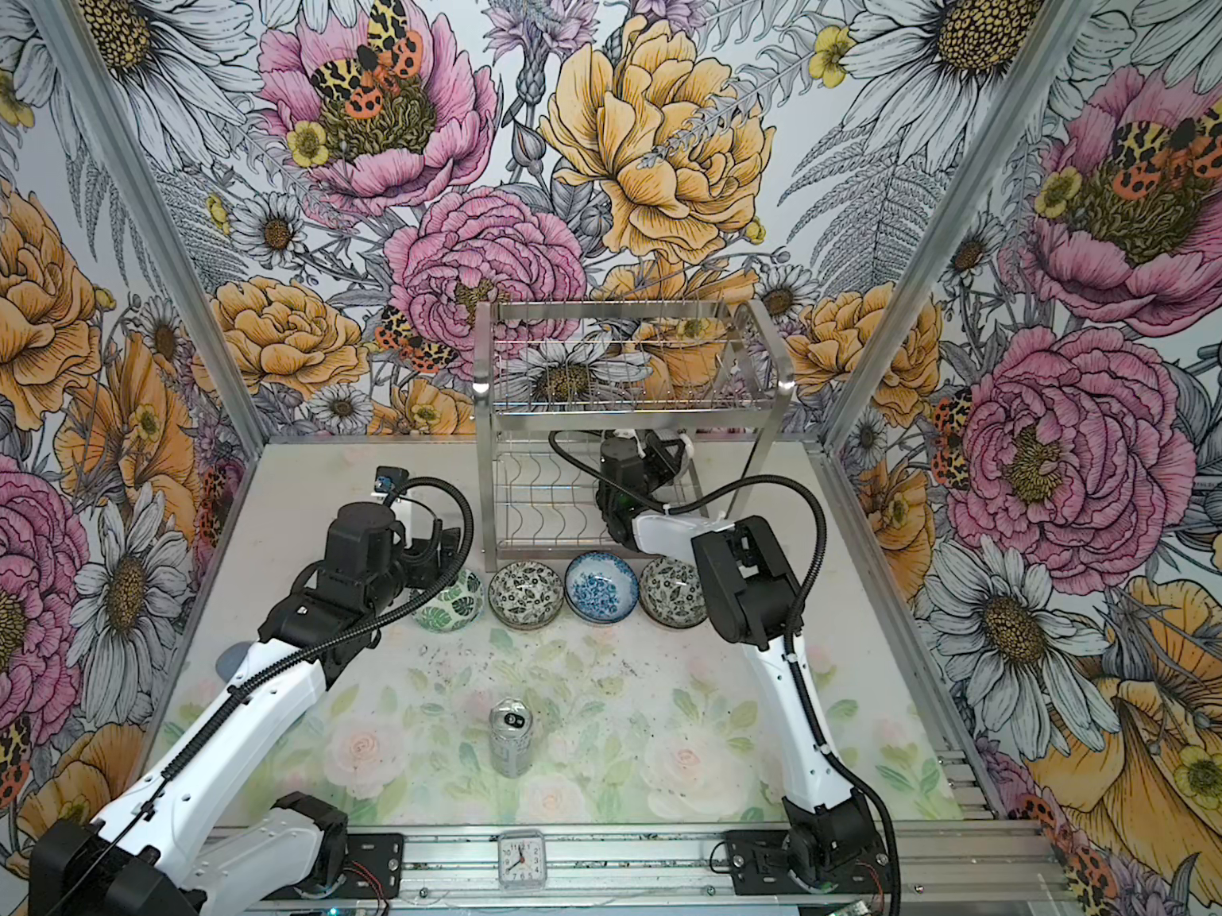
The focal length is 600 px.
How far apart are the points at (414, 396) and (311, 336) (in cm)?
21.7
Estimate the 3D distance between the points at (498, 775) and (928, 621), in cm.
75.1
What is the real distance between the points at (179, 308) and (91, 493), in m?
0.360
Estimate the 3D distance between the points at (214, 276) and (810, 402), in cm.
112.5
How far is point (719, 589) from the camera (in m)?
0.681
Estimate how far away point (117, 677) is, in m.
0.838
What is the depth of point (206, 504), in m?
1.072
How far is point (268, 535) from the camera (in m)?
1.068
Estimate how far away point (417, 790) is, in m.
0.812
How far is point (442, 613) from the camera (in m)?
0.966
